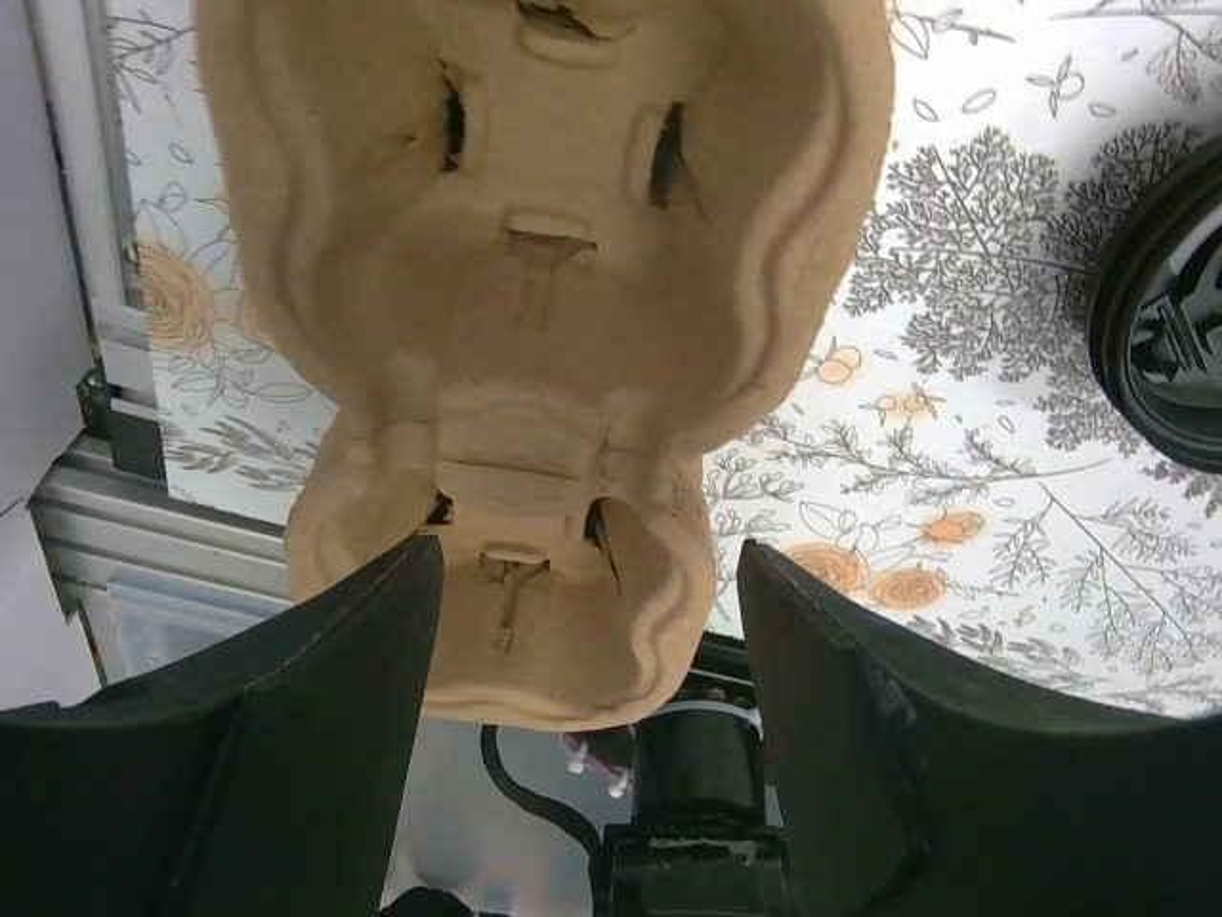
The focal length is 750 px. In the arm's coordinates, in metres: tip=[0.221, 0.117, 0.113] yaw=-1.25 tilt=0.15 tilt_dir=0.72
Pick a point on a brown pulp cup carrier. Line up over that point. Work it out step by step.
Brown pulp cup carrier: pixel (545, 237)
Going straight down, the gripper lands at: (595, 484)
Error right in the image ≈ -0.014 m
Error up in the image ≈ 0.038 m
Image right, in the arm's axes = (cos(yaw), sin(yaw)) = (cos(-1.25), sin(-1.25)) = (0.315, -0.949)
Image up, in the arm's axes = (-sin(yaw), cos(yaw)) = (0.949, 0.315)
Move = error right × image right + error up × image up = -0.014 × (0.315, -0.949) + 0.038 × (0.949, 0.315) = (0.032, 0.025) m
New position = tip + move = (0.221, 0.117) + (0.032, 0.025) = (0.253, 0.142) m
Distance to move = √(0.032² + 0.025²) = 0.041 m
Lined up before the move (within 0.02 m)? 0.041 ≥ 0.02, so no
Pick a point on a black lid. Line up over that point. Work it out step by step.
Black lid: pixel (1156, 291)
Going straight down, the gripper lands at: (595, 484)
Error right in the image ≈ 0.138 m
Error up in the image ≈ 0.022 m
Image right, in the arm's axes = (cos(yaw), sin(yaw)) = (cos(-1.25), sin(-1.25)) = (0.315, -0.949)
Image up, in the arm's axes = (-sin(yaw), cos(yaw)) = (0.949, 0.315)
Move = error right × image right + error up × image up = 0.138 × (0.315, -0.949) + 0.022 × (0.949, 0.315) = (0.064, -0.124) m
New position = tip + move = (0.221, 0.117) + (0.064, -0.124) = (0.285, -0.007) m
Distance to move = √(0.064² + (-0.124)²) = 0.140 m
Lined up before the move (within 0.02 m)? 0.140 ≥ 0.02, so no
